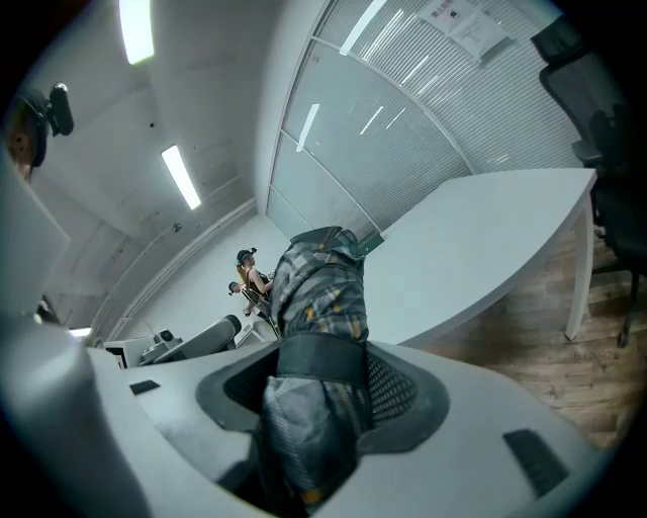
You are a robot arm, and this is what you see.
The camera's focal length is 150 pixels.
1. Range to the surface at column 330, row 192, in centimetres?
173.5
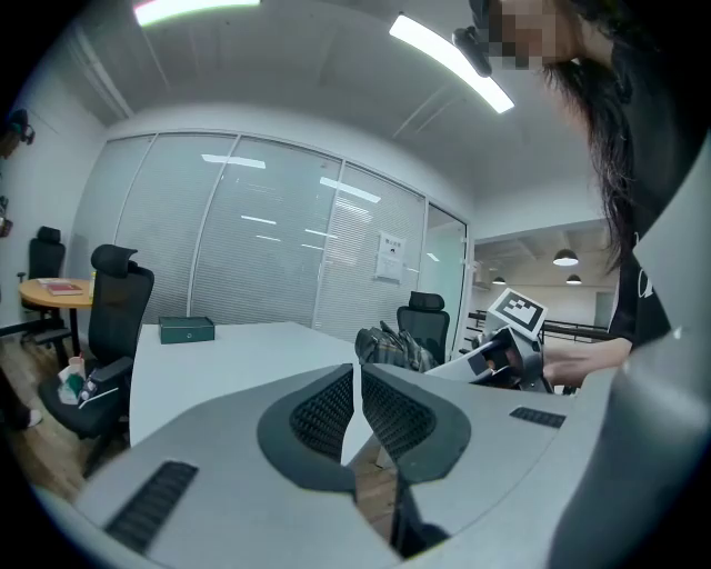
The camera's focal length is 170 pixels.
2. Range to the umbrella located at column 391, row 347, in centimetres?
18.7
